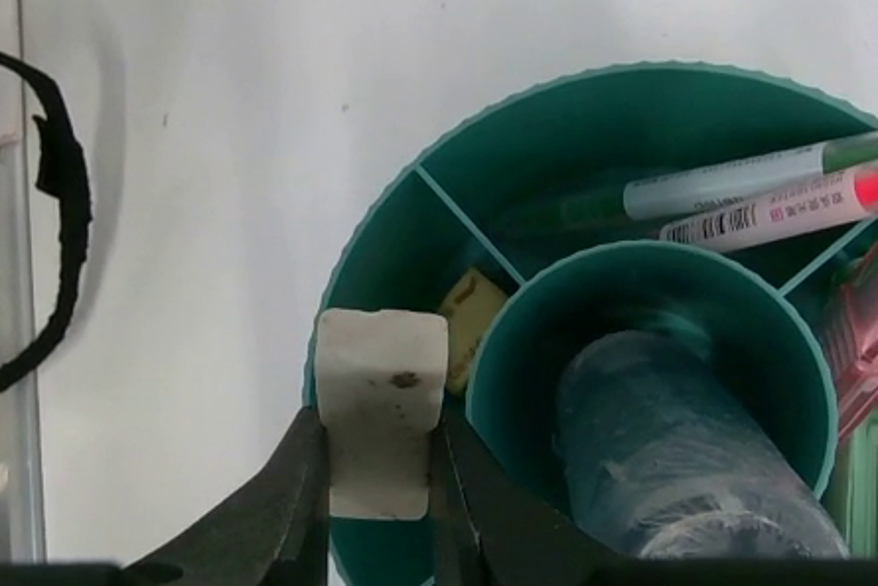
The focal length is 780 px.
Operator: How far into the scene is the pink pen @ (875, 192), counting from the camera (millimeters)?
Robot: 136 millimeters
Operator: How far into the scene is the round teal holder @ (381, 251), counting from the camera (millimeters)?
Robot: 196 millimeters
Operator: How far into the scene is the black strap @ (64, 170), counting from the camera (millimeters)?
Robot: 274 millimeters
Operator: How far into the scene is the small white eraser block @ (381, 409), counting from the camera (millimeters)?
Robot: 129 millimeters
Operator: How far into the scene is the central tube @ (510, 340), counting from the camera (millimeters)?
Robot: 158 millimeters
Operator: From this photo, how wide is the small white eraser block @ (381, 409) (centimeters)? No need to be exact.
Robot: 2 centimeters
